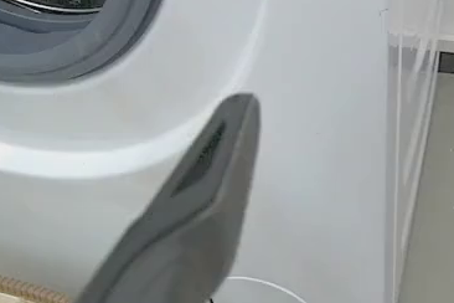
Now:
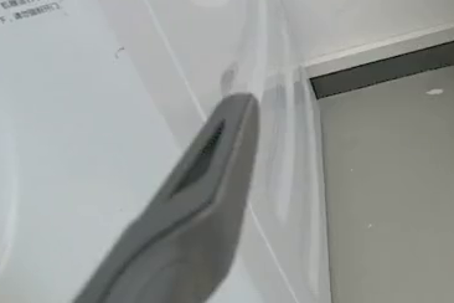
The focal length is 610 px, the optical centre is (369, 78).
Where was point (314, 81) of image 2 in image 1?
[442, 55]
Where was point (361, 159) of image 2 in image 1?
out of view
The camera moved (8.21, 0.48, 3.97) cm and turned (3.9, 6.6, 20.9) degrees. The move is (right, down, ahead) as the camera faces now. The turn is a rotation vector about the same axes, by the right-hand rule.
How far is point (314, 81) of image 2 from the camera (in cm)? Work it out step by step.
Same point in image 1: (442, 55)
Lens distortion: small
With the camera's turn undone = (442, 55) rotated by (-3.9, -6.6, -20.9) degrees = (367, 84)
Parallax in x = 367 - 314 = 53 px
Pixels from centre = 367 - 369 = -2 px
Depth = (focal length * move right - pixels from centre * move ahead) / parallax = (610 * 8.21 - (-2) * 3.97) / 53 = (5008.1 - (-7.94)) / 53 = 5016.04 / 53 = 94.6 cm
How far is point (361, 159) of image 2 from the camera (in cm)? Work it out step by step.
Same point in image 1: out of view, so can't triangulate
Estimated depth ≈ 82.9 cm
